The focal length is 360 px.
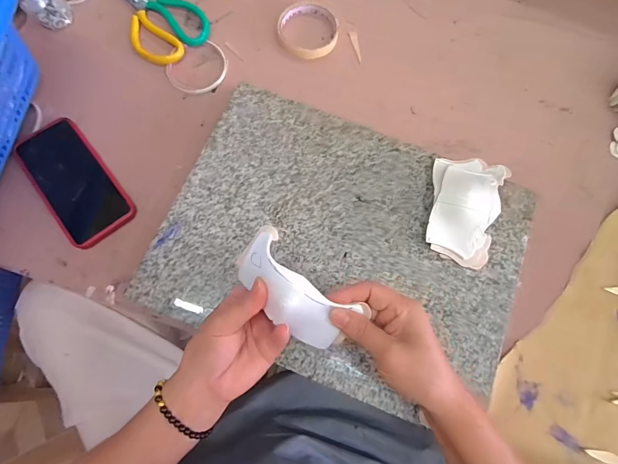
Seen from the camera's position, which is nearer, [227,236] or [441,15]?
[227,236]

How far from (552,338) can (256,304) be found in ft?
1.147

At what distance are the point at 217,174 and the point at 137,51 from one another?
0.226 meters

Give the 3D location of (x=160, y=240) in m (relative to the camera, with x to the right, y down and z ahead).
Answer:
(-0.167, 0.010, 0.407)

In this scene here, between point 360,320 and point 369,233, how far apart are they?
14.2cm

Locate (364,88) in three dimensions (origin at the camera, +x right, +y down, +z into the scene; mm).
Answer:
(77, -200, 507)

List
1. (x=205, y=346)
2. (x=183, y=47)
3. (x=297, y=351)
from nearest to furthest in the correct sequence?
(x=205, y=346) → (x=297, y=351) → (x=183, y=47)

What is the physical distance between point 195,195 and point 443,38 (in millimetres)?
414

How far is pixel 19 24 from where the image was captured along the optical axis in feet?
1.661

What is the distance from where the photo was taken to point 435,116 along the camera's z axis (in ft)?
1.587

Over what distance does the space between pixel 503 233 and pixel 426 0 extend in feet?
1.267

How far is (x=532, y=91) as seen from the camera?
1.673 ft

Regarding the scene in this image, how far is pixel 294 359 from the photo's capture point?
1.237 ft

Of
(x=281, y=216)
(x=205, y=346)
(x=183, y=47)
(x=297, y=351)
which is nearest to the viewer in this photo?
(x=205, y=346)

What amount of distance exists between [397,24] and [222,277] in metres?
0.445

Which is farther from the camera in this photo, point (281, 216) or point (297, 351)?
point (281, 216)

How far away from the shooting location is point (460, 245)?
397mm

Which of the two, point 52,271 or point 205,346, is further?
point 52,271

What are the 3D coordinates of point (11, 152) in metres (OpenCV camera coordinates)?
(-0.361, -0.096, 0.441)

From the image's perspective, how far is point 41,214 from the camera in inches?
16.38

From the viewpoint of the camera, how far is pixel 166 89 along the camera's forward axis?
48.6cm

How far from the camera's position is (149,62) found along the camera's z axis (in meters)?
0.493

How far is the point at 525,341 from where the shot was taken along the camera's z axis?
412 mm
